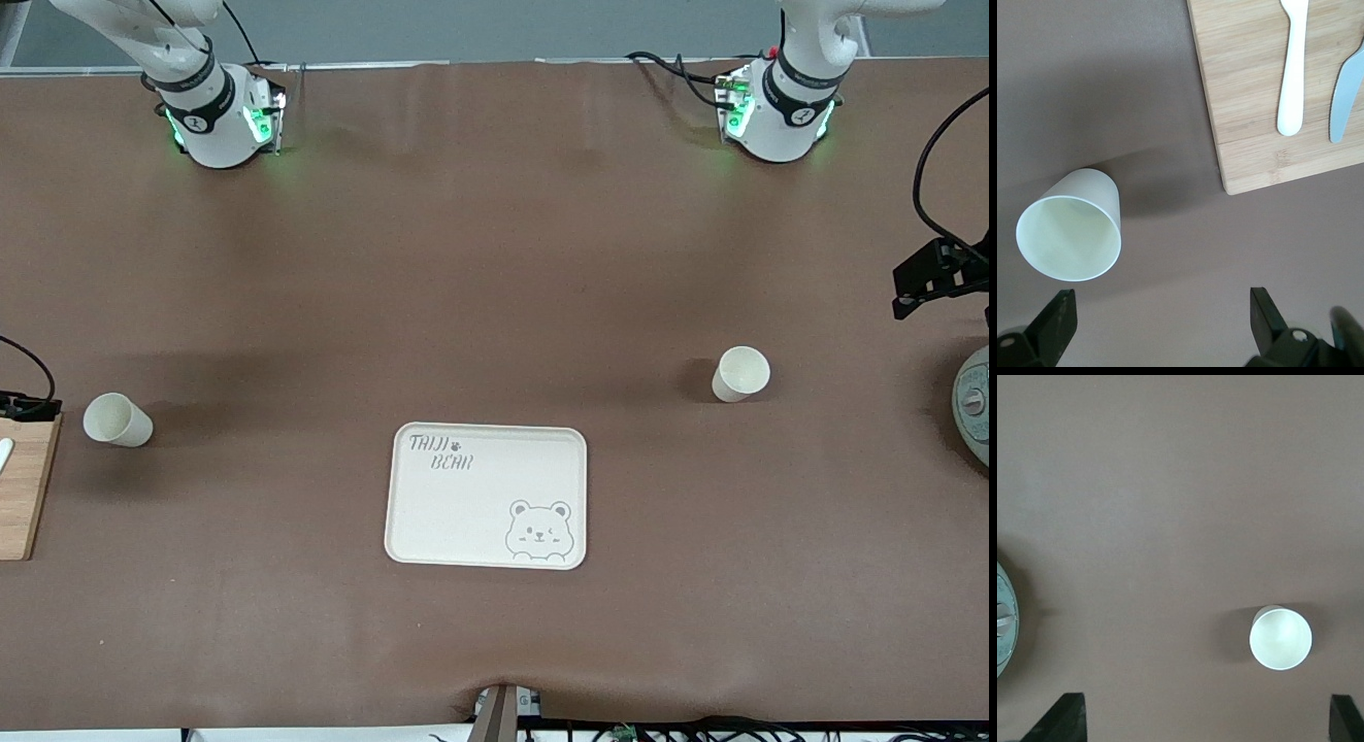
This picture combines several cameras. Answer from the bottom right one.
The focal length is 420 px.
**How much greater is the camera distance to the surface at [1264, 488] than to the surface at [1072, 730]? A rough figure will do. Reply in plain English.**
by 425 millimetres

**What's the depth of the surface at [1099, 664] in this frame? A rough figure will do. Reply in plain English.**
Looks like 614 millimetres.

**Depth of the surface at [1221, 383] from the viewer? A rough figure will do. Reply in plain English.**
About 566 millimetres.

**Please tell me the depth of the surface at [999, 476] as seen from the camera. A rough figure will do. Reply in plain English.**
608 millimetres from the camera.

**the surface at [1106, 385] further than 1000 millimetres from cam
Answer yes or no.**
no

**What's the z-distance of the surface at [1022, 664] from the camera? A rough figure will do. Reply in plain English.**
Close to 626 millimetres.

